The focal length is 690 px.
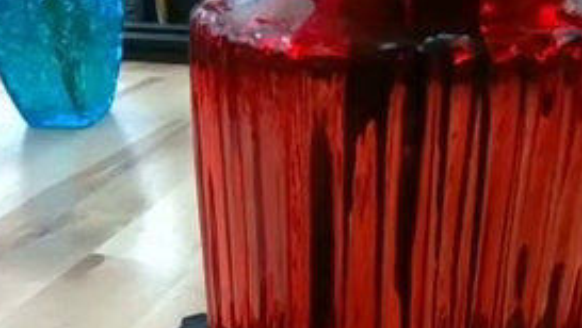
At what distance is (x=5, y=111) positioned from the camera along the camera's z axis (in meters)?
0.467

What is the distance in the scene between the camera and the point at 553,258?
6.8 centimetres

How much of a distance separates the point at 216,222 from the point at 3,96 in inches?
18.43

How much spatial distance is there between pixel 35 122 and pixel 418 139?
40.1 cm

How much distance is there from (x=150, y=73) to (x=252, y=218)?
1.675 ft

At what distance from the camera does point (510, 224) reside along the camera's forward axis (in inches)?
2.58

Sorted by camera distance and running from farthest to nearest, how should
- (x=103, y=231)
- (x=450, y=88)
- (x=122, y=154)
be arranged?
(x=122, y=154) > (x=103, y=231) > (x=450, y=88)

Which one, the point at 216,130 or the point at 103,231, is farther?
the point at 103,231

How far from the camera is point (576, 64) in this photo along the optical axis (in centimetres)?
6.3

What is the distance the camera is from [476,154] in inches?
2.48

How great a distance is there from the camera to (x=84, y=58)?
421 millimetres

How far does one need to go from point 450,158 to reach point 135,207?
0.265 metres

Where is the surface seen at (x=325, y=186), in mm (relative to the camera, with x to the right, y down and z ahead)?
(3, 2, 67)

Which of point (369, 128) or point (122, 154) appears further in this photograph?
point (122, 154)

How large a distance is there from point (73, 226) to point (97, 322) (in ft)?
0.264

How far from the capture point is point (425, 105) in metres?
0.062

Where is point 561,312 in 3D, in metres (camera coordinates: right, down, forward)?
(0.029, 0.016, 0.070)

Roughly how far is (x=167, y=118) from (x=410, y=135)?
395mm

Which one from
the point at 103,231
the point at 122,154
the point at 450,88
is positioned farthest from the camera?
the point at 122,154

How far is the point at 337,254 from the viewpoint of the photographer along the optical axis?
6.8cm

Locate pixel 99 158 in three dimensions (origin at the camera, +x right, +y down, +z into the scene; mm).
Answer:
(-101, -2, 374)

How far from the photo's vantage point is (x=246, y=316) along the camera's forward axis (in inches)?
3.09
